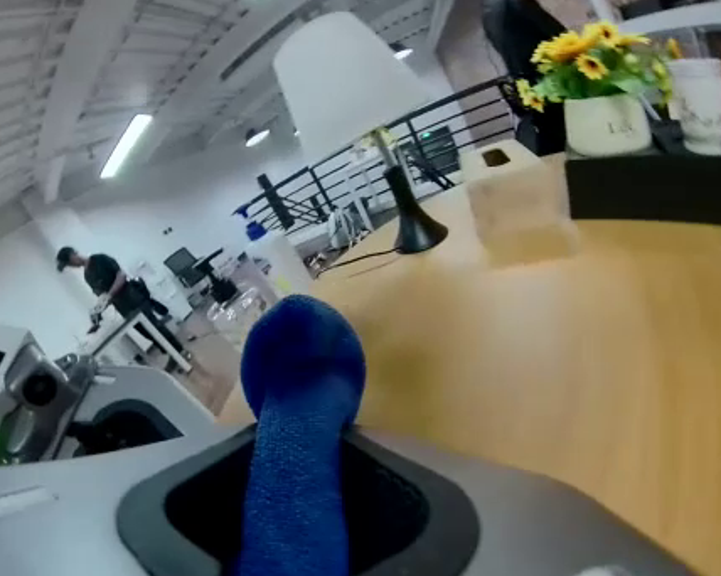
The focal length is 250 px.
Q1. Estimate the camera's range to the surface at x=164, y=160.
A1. About 3401 millimetres.

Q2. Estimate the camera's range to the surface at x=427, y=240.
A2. About 421 millimetres.

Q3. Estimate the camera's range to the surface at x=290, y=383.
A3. About 90 millimetres.

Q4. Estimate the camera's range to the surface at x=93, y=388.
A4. About 83 millimetres.

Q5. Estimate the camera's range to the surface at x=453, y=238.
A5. About 414 millimetres.

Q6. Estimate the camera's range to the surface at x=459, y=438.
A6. About 170 millimetres.

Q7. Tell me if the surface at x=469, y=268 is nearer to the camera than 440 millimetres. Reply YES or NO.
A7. YES

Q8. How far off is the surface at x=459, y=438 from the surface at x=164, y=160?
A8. Approximately 5294 millimetres.

